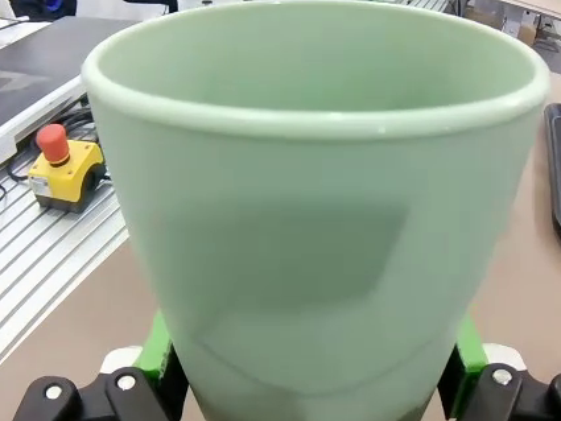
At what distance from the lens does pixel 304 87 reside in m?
0.123

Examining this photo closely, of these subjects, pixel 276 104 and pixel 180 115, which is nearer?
pixel 180 115

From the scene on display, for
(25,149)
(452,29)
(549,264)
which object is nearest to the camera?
(452,29)

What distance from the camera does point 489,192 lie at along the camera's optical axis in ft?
0.209

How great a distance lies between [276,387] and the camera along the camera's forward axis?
8.5 cm

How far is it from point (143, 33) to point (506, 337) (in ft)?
0.943

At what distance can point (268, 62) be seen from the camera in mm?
119

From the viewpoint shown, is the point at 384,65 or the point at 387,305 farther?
the point at 384,65

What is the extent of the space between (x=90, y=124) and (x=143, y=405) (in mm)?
716

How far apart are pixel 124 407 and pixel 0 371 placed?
0.222 metres

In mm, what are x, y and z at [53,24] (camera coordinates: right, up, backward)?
(-574, 455, -1036)

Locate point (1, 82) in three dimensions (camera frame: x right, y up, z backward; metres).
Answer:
(-0.522, 0.232, -0.761)

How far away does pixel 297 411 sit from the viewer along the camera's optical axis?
0.090m

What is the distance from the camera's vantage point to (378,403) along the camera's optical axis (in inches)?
3.57

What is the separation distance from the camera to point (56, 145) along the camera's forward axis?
0.535 meters

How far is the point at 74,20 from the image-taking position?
1047mm

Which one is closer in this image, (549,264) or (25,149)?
(549,264)

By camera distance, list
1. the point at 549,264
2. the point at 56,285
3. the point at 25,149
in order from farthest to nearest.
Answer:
the point at 25,149 > the point at 56,285 > the point at 549,264

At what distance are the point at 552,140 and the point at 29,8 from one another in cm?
240.6

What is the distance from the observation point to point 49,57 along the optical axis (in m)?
0.848

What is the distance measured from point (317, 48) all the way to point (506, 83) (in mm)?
52

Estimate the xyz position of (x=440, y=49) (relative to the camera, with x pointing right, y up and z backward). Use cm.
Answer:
(3.7, 3.8, -10.4)

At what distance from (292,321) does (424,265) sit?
0.072ft
